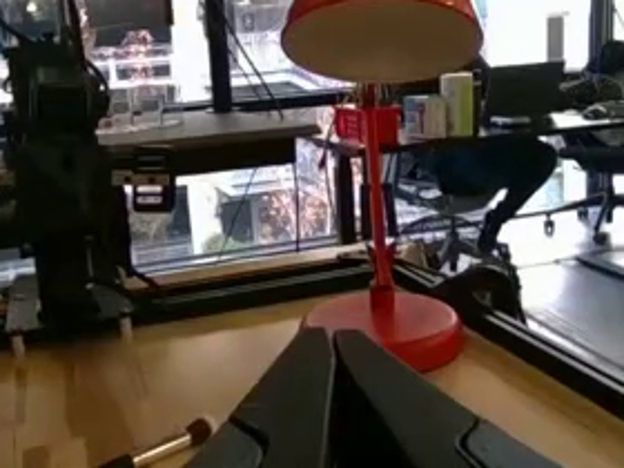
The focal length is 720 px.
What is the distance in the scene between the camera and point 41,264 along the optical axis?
711mm

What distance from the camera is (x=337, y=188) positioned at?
105.55 inches

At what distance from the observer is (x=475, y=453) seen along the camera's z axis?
6.9 centimetres

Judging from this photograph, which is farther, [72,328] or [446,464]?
[72,328]

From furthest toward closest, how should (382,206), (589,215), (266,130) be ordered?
(589,215)
(266,130)
(382,206)

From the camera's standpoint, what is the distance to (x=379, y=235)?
2.175 feet

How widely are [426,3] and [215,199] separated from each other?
3029 millimetres

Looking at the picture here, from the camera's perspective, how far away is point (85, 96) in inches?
22.58

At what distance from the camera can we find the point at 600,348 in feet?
9.02

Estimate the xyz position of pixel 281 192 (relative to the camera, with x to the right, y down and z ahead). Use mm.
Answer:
(-149, -197, 3461)

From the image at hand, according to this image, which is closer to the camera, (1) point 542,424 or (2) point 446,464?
(2) point 446,464

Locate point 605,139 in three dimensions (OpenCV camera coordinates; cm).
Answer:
(141.8, -46.0, 358.1)

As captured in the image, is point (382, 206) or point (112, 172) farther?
point (382, 206)

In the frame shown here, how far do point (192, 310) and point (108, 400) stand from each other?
7.83 inches

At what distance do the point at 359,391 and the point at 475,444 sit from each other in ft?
0.06

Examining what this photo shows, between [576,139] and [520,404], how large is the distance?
131.42 inches

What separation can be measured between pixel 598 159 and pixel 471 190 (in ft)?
2.80

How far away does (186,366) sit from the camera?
2.116 feet

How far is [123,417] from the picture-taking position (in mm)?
554

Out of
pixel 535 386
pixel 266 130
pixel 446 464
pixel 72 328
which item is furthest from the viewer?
pixel 266 130

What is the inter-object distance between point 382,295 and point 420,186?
99.00 inches

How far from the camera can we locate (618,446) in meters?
0.48

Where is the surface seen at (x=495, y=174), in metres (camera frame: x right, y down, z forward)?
(0.778, -0.251, 3.122)
